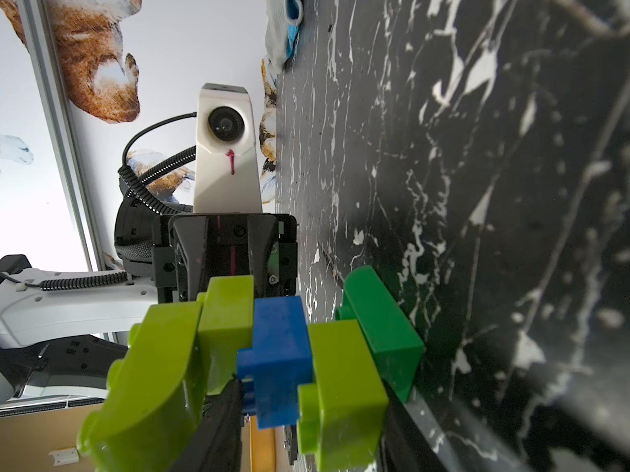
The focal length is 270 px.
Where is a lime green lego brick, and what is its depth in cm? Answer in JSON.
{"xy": [344, 402], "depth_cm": 6.7}
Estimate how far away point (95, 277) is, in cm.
26.3
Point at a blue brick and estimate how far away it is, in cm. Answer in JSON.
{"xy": [276, 363], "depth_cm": 7.6}
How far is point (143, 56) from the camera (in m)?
0.55
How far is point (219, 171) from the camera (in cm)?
17.2
